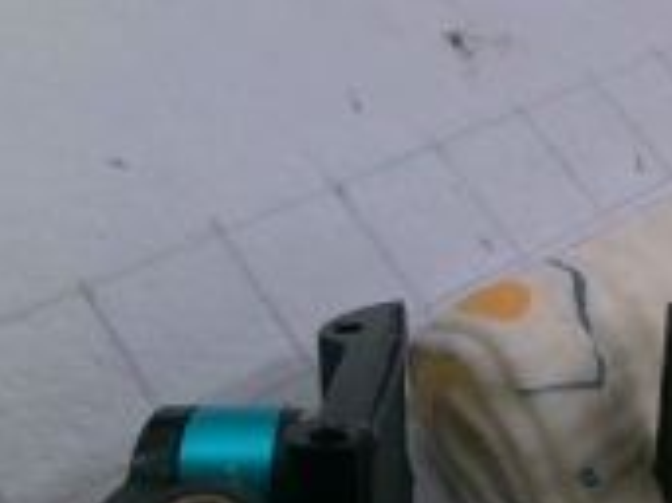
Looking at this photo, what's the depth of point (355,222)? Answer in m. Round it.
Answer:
0.13 meters
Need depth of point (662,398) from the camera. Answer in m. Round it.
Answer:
0.09 meters
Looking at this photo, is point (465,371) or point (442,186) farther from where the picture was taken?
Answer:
Point (442,186)
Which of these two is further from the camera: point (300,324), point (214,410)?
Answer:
Point (300,324)
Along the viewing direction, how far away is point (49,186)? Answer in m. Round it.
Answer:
0.12 meters
